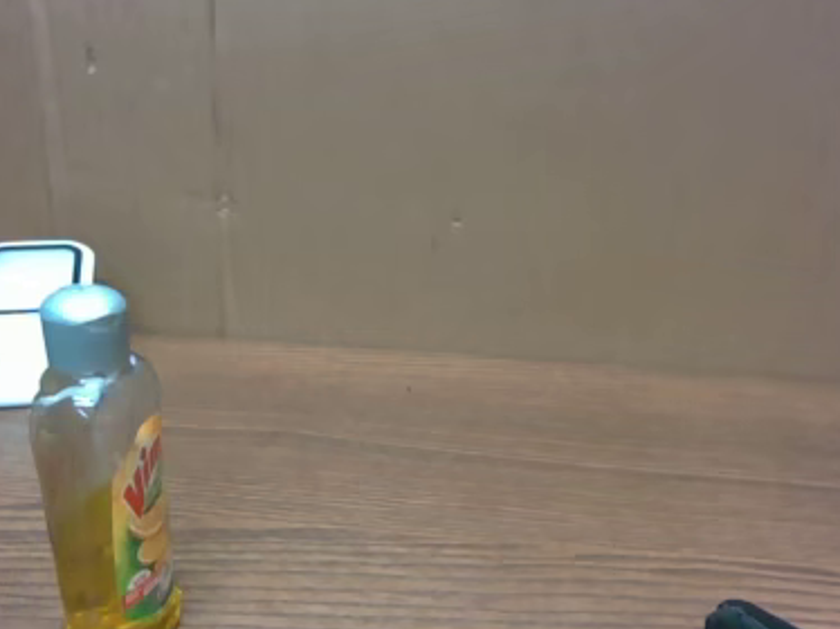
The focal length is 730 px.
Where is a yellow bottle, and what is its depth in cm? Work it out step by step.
Position in the image: (97, 448)
Edges: (41, 486), (159, 472)
Span in the image = √((159 - 41)² + (486 - 472)²) = 119 px
Real span ≈ 4.6 cm
Depth = focal length · real span / span in the image = 730 · 4.6 / 119 = 28.2 cm
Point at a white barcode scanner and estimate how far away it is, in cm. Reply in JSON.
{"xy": [23, 270], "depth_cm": 54.6}
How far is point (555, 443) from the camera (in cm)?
50.3
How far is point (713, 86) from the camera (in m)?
0.521
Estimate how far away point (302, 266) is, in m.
0.616
